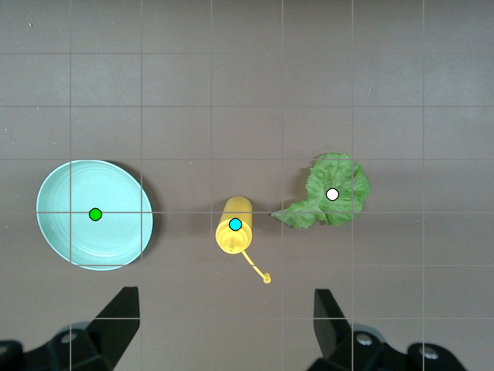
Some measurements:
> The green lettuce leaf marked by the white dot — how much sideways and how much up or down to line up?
Right 154 mm, then up 8 mm
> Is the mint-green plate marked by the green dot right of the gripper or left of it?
Left
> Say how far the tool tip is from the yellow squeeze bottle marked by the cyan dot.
~218 mm
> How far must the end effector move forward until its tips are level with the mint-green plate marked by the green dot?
~361 mm
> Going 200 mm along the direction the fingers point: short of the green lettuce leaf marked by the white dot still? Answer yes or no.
Yes
